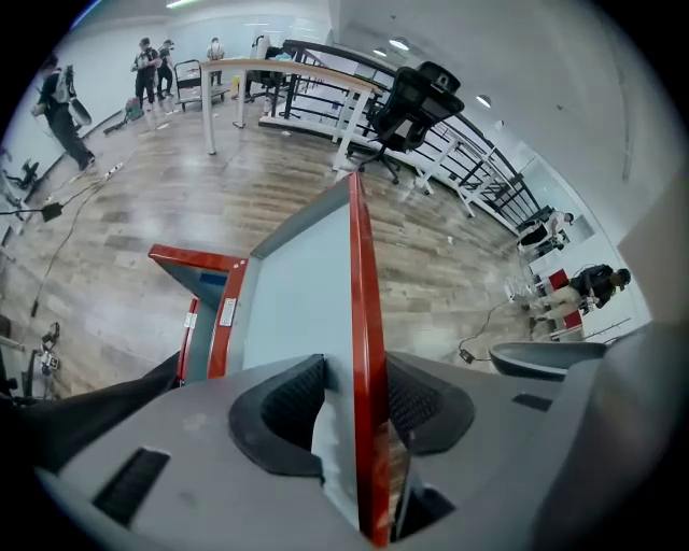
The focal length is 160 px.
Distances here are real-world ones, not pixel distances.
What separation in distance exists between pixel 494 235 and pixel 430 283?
2.423 meters

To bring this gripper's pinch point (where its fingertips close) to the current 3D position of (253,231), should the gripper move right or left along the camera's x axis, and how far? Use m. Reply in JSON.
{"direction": "left", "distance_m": 0.526}

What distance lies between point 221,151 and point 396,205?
1.654 m

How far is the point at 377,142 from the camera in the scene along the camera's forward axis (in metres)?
1.771

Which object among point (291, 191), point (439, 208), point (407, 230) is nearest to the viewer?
point (291, 191)

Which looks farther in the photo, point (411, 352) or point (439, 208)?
point (439, 208)

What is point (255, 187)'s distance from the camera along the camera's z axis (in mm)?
946

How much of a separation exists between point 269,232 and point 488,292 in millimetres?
1977

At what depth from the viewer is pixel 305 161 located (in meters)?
1.244

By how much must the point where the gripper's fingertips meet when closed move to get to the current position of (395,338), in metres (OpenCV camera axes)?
(0.246, 0.282, 0.711)

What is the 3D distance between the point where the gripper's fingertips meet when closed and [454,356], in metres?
1.148

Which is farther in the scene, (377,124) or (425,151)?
(425,151)

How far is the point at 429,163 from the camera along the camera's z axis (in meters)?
2.081

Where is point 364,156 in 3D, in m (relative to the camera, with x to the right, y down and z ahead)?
(0.194, -1.396, 1.662)

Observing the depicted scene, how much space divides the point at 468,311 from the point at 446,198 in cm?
166.8

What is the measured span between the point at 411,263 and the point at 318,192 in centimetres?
85.4

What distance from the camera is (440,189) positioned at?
2057 mm

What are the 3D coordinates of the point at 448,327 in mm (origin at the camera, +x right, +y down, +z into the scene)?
(681, 354, 979)

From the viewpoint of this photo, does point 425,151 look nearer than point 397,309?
No

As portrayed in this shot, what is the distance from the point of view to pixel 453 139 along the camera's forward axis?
1296 millimetres

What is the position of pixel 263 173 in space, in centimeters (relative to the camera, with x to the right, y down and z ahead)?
(-63.1, -76.2, 102.6)

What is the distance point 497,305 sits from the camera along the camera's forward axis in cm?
134.3

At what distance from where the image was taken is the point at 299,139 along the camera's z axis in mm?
1418

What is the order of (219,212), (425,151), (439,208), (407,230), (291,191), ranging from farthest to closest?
1. (425,151)
2. (439,208)
3. (407,230)
4. (291,191)
5. (219,212)

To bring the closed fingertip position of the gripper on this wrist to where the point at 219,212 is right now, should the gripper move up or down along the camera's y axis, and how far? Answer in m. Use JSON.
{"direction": "up", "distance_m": 0.425}

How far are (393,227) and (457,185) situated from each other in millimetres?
2147

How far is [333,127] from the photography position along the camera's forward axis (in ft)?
5.236
